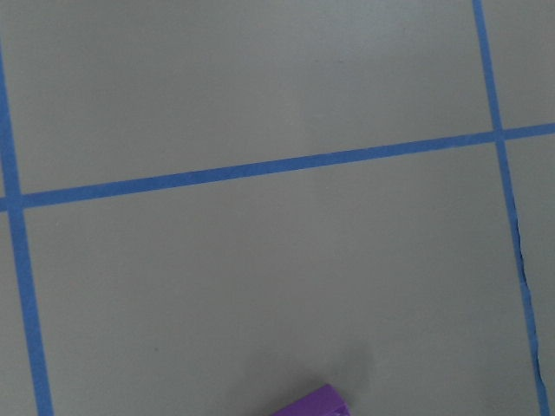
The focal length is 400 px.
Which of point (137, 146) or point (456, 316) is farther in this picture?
point (456, 316)

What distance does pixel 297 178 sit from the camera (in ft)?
1.06

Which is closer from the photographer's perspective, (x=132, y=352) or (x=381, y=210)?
(x=132, y=352)

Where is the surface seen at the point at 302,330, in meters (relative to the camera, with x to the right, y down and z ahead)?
(0.019, 0.095, 0.318)

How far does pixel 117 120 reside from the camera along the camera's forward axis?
295 millimetres

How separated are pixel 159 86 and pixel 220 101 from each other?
47mm

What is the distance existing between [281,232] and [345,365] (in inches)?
4.68

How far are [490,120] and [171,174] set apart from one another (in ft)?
0.93

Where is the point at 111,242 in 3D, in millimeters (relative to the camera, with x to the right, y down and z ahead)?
(-120, 23, 290)

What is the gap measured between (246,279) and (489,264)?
216mm

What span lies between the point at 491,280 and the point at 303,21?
0.28m

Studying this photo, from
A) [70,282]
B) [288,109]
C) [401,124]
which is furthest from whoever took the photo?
[401,124]

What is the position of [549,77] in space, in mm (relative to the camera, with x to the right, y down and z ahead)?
(257, -126, 379)

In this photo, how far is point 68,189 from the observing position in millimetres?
286

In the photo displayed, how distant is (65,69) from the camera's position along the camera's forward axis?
289 mm

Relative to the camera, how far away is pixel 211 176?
30.8cm

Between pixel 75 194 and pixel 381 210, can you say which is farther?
pixel 381 210

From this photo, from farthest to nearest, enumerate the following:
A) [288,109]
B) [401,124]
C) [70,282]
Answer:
[401,124] → [288,109] → [70,282]

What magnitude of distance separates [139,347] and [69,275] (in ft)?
0.23

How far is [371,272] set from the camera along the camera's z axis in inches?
13.09

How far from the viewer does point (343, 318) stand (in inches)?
12.82

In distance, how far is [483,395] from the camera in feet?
1.15

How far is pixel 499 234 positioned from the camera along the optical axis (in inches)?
14.19
